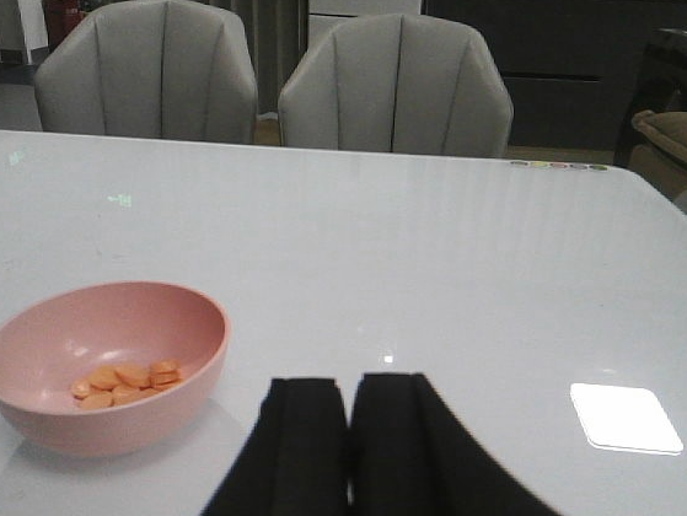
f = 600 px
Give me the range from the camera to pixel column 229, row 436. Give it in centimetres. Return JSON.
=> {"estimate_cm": 36.2}
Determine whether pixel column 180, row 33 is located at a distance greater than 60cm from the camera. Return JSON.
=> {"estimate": true}
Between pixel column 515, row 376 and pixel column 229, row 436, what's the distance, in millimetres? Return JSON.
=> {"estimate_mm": 202}
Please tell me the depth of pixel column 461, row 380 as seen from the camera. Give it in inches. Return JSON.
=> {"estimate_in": 16.6}
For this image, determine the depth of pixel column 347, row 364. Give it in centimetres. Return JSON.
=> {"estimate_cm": 43.2}
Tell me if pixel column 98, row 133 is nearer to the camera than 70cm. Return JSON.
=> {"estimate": false}
